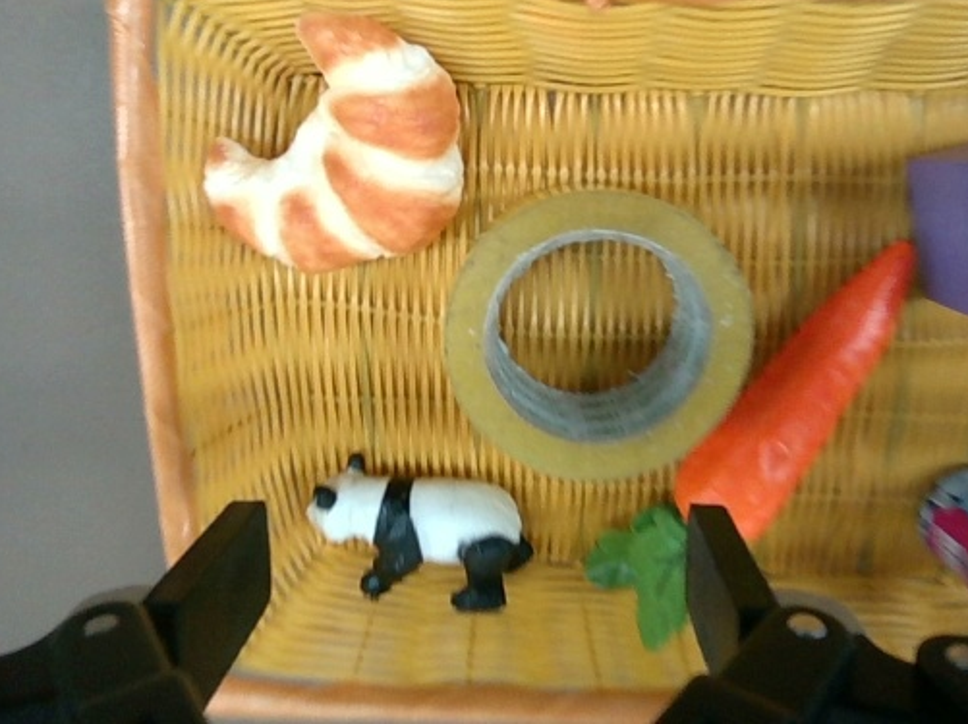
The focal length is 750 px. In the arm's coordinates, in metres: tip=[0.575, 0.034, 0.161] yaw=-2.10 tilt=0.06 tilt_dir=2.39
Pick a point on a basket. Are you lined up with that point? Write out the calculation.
Basket: at (760, 95)
Spot straight below the gripper: (500, 390)
Error right in the picture ≈ 0.108 m
Error up in the picture ≈ 0.109 m
Picture right, in the arm's axes = (cos(yaw), sin(yaw)) = (cos(-2.10), sin(-2.10)) = (-0.505, -0.863)
Picture up, in the arm's axes = (-sin(yaw), cos(yaw)) = (0.863, -0.505)
Move = error right · picture right + error up · picture up = 0.108 · (-0.505, -0.863) + 0.109 · (0.863, -0.505) = (0.040, -0.148) m
New position = tip + move = (0.575, 0.034) + (0.040, -0.148) = (0.615, -0.114) m
Distance to move = √(0.040² + (-0.148)²) = 0.153 m
Lined up (within 0.02 m)? 0.153 ≥ 0.02, so no
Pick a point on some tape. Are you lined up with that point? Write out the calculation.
Tape: at (626, 429)
Spot straight below the gripper: (500, 390)
Error right in the picture ≈ 0.048 m
Error up in the picture ≈ -0.019 m
Picture right, in the arm's axes = (cos(yaw), sin(yaw)) = (cos(-2.10), sin(-2.10)) = (-0.505, -0.863)
Picture up, in the arm's axes = (-sin(yaw), cos(yaw)) = (0.863, -0.505)
Move = error right · picture right + error up · picture up = 0.048 · (-0.505, -0.863) + (-0.019) · (0.863, -0.505) = (-0.041, -0.032) m
New position = tip + move = (0.575, 0.034) + (-0.041, -0.032) = (0.534, 0.002) m
Distance to move = √((-0.041)² + (-0.032)²) = 0.052 m
Lined up (within 0.02 m)? 0.052 ≥ 0.02, so no
